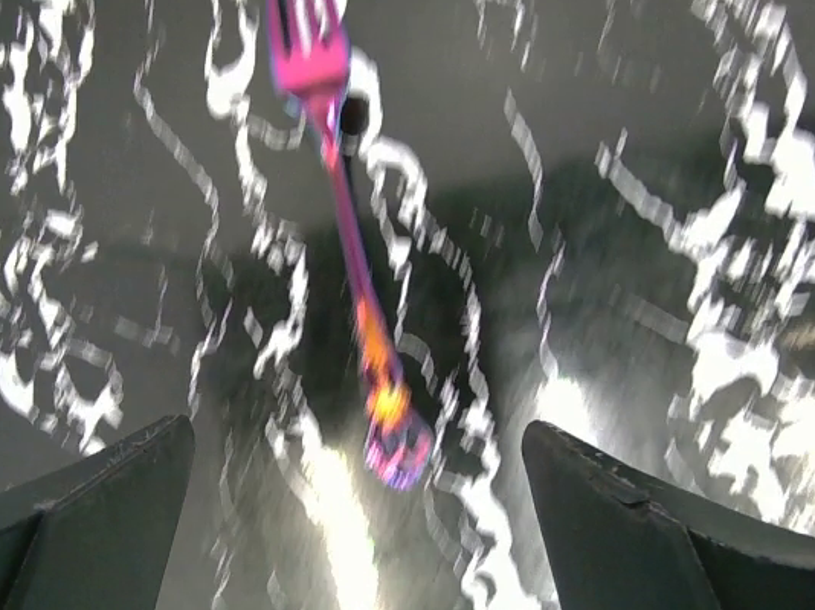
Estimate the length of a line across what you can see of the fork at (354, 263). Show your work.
Real span: about 17.3 cm
Edges: (303, 24), (402, 488)
Span in the image = sqrt((402 - 303)^2 + (488 - 24)^2) = 474 px
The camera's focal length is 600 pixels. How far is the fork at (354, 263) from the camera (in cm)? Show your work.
Distance from the camera = focal length * real span / span in the image = 600 * 17.3 / 474 = 21.9 cm
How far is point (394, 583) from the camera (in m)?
0.24
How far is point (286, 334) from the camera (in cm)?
23.2
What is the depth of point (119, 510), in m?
0.11
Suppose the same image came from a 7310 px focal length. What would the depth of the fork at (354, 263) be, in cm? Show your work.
Distance from the camera = focal length * real span / span in the image = 7310 * 17.3 / 474 = 266.8 cm
